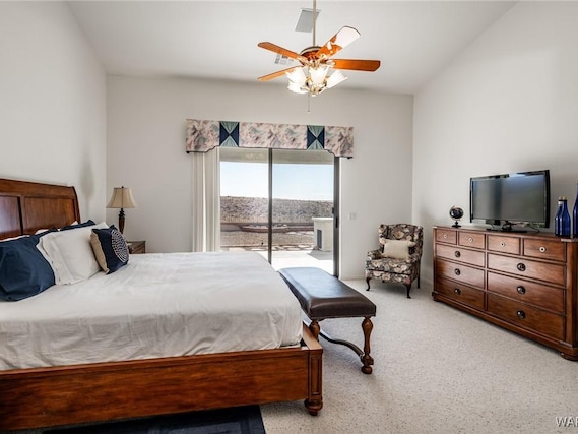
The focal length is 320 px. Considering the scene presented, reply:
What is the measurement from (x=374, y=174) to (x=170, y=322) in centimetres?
439

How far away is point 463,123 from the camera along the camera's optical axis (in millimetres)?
4351

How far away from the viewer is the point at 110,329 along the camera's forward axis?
65.0 inches

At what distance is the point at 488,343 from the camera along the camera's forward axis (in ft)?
9.59

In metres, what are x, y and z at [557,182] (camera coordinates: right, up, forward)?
(2.58, 0.33, 3.14)

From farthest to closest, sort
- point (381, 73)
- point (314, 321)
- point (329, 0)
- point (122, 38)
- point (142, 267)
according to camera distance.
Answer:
1. point (381, 73)
2. point (122, 38)
3. point (329, 0)
4. point (142, 267)
5. point (314, 321)

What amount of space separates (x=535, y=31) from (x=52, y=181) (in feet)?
16.4

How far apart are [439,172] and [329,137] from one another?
172 centimetres

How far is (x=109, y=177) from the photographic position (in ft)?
15.3

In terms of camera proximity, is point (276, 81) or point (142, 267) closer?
point (142, 267)

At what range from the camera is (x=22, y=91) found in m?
2.54

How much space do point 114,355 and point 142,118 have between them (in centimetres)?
391

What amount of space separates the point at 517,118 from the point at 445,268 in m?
1.86

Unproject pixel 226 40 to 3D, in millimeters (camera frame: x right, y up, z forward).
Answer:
(-746, 2091, 3840)

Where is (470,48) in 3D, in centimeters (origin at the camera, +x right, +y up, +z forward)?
(233, 216, 418)

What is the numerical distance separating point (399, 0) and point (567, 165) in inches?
88.3

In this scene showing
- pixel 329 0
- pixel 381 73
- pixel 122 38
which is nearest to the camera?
pixel 329 0

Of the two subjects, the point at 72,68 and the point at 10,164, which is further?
the point at 72,68

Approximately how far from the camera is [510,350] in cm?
278

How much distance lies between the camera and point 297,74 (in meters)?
2.69

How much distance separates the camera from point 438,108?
4.85 metres

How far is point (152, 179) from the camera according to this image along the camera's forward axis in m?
4.75

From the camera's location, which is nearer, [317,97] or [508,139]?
[508,139]
